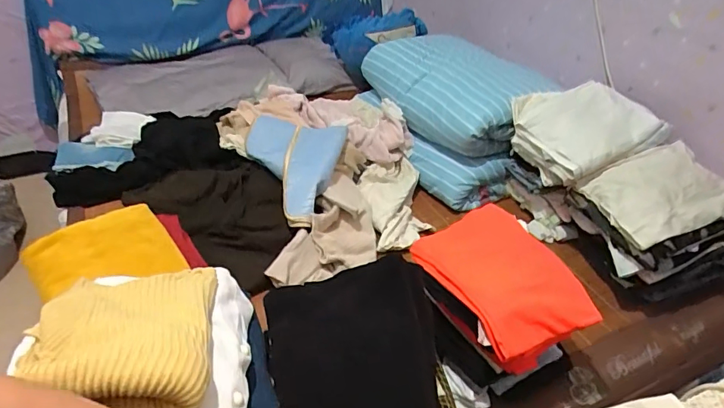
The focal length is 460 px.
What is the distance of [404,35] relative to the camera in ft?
5.482

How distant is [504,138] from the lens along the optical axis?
131.7cm

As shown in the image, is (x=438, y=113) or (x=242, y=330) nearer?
(x=242, y=330)

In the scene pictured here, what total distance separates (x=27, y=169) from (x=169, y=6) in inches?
41.18

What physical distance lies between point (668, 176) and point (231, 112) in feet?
3.985

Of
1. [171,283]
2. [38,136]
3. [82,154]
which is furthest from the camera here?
[38,136]

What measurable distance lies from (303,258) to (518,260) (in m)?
0.508

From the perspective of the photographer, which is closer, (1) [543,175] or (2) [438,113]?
(1) [543,175]

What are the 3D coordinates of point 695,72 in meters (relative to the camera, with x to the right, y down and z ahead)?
(0.822, -0.325, 1.137)

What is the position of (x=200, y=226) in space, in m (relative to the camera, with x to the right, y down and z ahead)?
(-0.445, 0.063, 1.261)

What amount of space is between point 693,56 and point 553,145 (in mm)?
409

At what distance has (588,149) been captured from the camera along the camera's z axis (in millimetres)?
1081

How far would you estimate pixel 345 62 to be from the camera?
1969 mm

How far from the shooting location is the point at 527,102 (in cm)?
125.9

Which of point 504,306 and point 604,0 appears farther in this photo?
point 604,0

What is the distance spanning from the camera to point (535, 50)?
1.596 meters

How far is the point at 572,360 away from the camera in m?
0.972

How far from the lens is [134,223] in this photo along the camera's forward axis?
39.11 inches

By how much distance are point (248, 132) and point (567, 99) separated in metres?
0.938

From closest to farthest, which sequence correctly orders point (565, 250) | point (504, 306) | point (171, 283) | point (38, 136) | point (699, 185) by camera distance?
point (171, 283) → point (504, 306) → point (699, 185) → point (565, 250) → point (38, 136)

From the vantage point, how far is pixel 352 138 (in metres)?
1.419

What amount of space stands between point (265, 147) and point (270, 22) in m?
0.980

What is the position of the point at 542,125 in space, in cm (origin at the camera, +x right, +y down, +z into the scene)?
(46.8, -20.2, 119.0)
